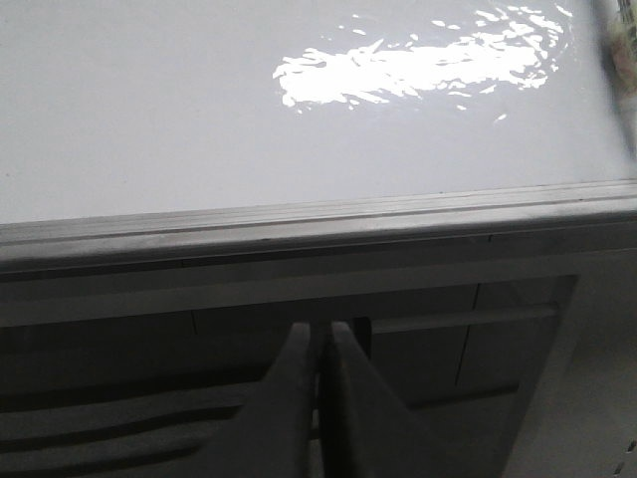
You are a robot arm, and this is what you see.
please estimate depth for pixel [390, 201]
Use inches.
Roughly 9.4 inches

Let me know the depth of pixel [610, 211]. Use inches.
Roughly 9.6 inches

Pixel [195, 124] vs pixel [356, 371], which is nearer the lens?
Pixel [356, 371]

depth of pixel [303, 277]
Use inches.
Roughly 9.8 inches

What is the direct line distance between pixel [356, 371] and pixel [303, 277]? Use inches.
Roughly 6.3 inches

